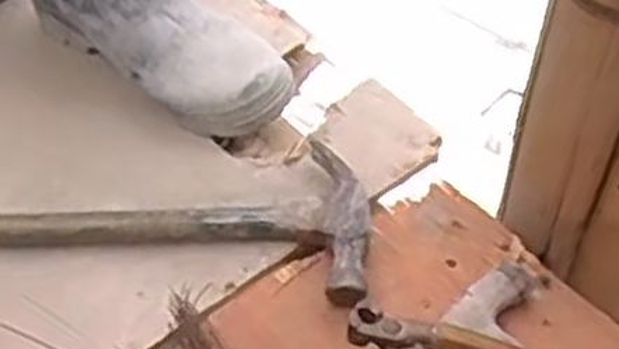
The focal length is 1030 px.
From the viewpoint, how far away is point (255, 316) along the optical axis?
672 mm

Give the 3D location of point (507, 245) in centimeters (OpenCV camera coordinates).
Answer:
(13.5, 4.9, 69.2)

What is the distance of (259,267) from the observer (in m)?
0.702

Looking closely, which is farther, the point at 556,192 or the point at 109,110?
the point at 109,110

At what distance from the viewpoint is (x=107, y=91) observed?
2.722 feet

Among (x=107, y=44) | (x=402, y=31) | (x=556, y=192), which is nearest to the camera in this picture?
(x=556, y=192)

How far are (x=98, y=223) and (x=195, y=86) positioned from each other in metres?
0.124

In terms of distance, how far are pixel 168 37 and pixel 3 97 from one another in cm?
15.3

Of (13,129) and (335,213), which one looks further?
(13,129)

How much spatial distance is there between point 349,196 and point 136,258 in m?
0.150

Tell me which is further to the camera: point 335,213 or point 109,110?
point 109,110

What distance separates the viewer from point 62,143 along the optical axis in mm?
808

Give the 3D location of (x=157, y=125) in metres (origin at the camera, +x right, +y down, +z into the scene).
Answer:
(-0.115, -0.037, 0.801)

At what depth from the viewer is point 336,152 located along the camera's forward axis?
2.437 ft

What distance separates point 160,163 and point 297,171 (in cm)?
11.0

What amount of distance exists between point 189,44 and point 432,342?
0.307m

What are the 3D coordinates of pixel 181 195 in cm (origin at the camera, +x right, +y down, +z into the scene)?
(-9.3, 1.5, 76.4)

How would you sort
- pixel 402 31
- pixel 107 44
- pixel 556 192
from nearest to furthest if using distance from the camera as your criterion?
pixel 556 192 → pixel 107 44 → pixel 402 31

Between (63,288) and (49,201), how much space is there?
0.091 metres

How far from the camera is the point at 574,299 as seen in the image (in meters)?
0.672

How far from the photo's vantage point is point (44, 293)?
2.333 ft

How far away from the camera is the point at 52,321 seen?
2.298 ft

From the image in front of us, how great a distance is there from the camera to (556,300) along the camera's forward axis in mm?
673
